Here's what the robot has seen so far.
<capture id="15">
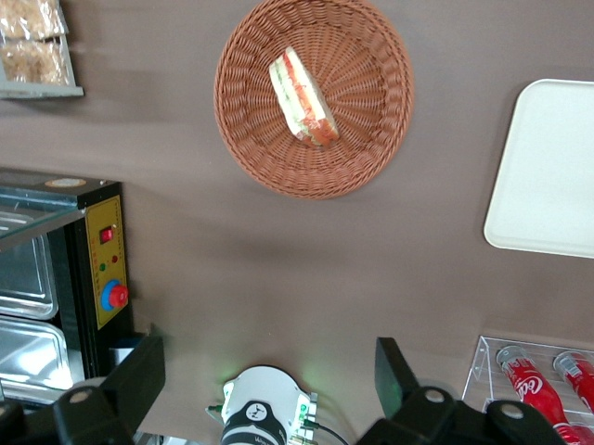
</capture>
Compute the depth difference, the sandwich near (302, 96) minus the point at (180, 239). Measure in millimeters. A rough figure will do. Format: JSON {"answer_mm": -208}
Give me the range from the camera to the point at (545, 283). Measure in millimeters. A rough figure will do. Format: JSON {"answer_mm": 622}
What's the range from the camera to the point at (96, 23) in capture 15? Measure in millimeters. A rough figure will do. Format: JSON {"answer_mm": 582}
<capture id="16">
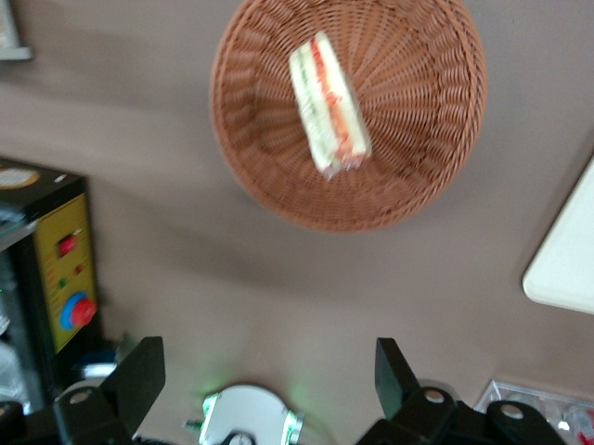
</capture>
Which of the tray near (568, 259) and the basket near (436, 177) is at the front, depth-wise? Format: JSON {"answer": "basket"}
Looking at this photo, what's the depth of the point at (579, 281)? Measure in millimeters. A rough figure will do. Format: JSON {"answer_mm": 503}
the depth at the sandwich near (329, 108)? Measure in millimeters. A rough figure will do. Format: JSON {"answer_mm": 350}
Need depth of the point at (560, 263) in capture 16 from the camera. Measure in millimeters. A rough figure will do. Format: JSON {"answer_mm": 495}
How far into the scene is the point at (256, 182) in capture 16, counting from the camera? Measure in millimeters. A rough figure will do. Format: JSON {"answer_mm": 446}
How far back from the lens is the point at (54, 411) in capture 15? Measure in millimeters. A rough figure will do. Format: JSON {"answer_mm": 99}
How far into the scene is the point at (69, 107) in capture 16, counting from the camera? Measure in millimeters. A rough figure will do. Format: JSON {"answer_mm": 481}
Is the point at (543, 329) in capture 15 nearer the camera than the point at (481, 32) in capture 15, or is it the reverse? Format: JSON {"answer": "point at (481, 32) in capture 15"}
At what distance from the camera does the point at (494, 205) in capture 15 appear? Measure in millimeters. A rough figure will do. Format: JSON {"answer_mm": 589}
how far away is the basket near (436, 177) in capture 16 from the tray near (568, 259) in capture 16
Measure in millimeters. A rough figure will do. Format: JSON {"answer_mm": 249}
